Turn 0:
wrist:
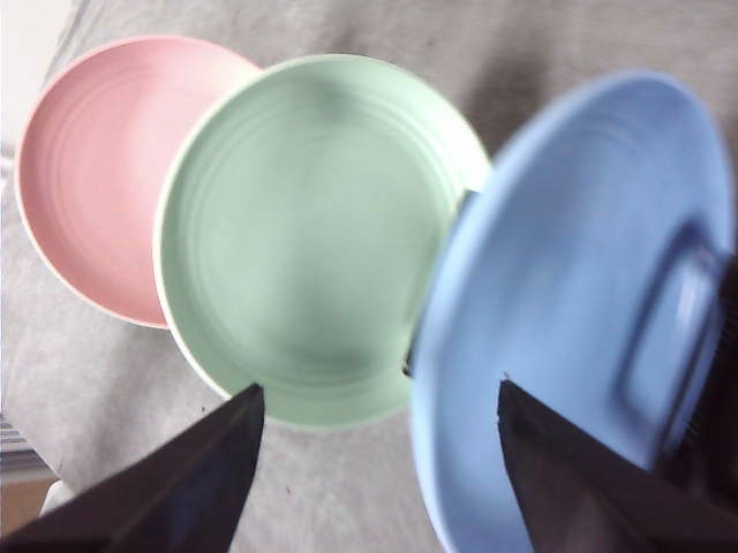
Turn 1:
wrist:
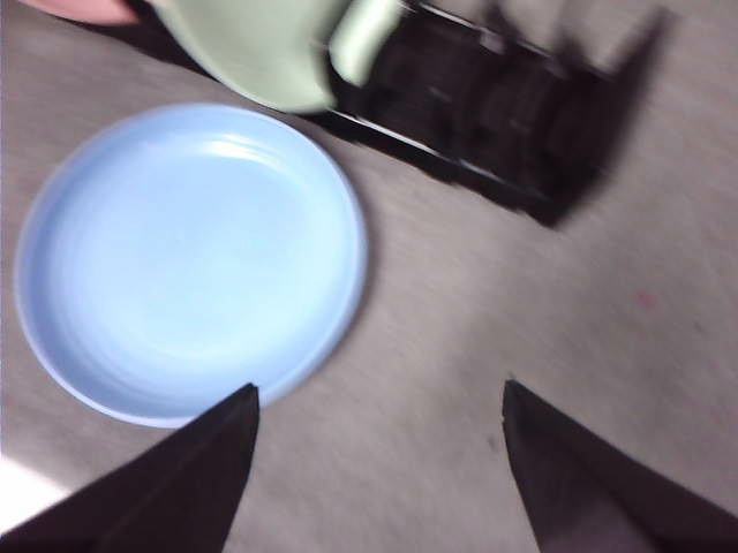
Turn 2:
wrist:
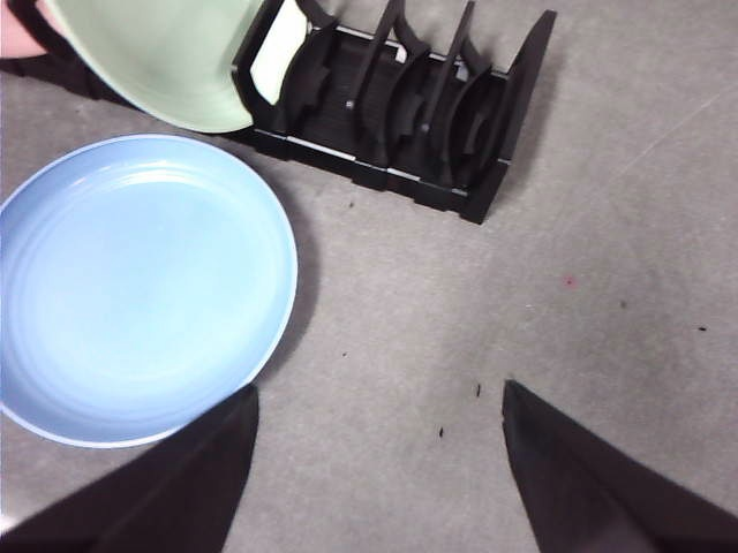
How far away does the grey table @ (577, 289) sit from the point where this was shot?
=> Approx. 13.8 inches
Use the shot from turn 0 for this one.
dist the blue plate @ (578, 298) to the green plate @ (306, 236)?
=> Approx. 5.8 inches
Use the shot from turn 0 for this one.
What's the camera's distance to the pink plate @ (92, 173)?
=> Approx. 14.3 inches
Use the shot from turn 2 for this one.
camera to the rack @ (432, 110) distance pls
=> Approx. 12.0 inches
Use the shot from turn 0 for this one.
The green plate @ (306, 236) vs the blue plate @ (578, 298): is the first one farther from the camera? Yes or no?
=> Yes
